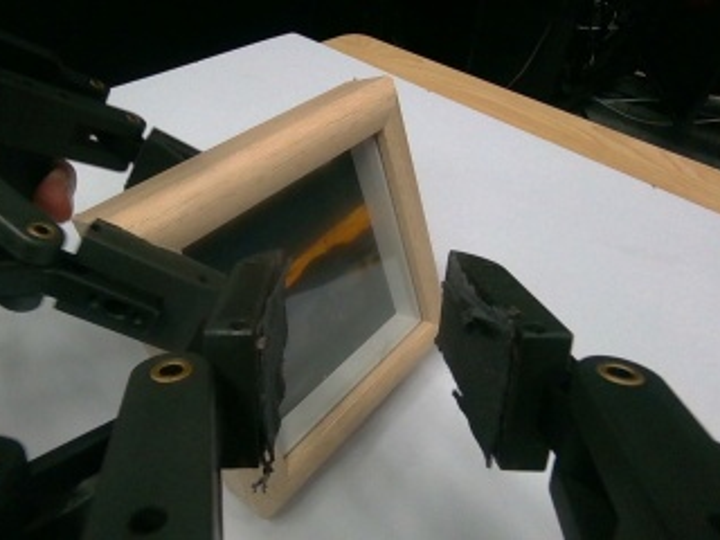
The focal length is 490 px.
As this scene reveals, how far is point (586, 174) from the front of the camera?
1.183 ft

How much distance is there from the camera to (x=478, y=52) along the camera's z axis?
1.453 metres

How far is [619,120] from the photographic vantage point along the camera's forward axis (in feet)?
5.593

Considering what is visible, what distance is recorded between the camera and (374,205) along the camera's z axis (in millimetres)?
187

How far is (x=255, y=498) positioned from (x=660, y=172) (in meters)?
0.392

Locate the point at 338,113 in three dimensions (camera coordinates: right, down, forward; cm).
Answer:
(-0.7, -5.2, 16.3)

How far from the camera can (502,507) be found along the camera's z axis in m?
0.192

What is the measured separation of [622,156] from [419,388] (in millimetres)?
307

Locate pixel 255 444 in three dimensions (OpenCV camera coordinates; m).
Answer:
(-0.017, 0.028, 0.077)

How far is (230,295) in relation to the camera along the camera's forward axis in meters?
0.081

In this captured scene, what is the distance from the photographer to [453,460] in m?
0.204

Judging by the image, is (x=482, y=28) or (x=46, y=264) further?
(x=482, y=28)

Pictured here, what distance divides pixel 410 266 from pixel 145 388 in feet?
0.492

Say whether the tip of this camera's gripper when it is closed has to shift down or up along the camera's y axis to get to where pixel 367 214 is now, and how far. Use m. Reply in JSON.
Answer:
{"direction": "up", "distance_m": 0.027}

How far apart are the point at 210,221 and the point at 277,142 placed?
40mm

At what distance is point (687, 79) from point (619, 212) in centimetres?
153.0

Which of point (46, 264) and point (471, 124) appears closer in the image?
point (46, 264)

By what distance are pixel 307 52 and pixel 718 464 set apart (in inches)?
20.71

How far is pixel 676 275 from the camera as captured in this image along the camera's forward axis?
0.951 ft

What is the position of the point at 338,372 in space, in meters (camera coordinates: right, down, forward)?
(-0.009, 0.040, 0.192)

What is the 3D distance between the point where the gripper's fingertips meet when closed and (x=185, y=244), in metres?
0.043

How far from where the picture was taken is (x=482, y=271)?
3.31 inches

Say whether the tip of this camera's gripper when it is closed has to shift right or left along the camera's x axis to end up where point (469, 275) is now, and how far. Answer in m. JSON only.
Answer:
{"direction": "right", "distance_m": 0.019}

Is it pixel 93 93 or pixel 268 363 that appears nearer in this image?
pixel 268 363

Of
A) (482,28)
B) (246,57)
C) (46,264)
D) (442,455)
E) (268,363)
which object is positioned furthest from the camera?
(482,28)

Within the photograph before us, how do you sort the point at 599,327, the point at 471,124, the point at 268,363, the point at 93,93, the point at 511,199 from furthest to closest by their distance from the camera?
the point at 471,124 → the point at 511,199 → the point at 599,327 → the point at 93,93 → the point at 268,363

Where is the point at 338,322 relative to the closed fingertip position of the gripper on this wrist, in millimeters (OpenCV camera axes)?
(-7, 14, 76)
